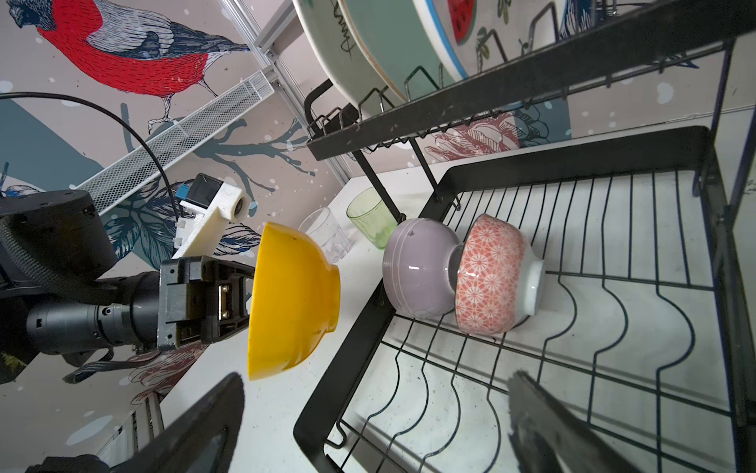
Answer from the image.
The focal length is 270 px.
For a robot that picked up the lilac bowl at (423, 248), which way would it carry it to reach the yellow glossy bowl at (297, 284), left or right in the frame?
left
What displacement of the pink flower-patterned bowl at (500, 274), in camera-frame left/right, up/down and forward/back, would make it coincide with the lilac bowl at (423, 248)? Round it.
left by 5 cm, then up by 2 cm, then forward by 6 cm
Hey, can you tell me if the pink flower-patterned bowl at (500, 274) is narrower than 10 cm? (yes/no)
yes
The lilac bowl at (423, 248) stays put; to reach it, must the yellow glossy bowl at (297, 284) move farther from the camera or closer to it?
farther
